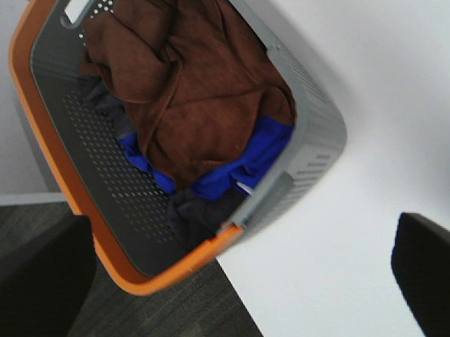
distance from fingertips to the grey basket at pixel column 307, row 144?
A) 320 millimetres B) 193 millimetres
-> B)
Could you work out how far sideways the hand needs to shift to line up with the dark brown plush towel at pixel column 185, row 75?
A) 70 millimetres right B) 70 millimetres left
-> B)
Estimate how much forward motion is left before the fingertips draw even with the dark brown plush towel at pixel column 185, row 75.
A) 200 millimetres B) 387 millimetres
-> B)
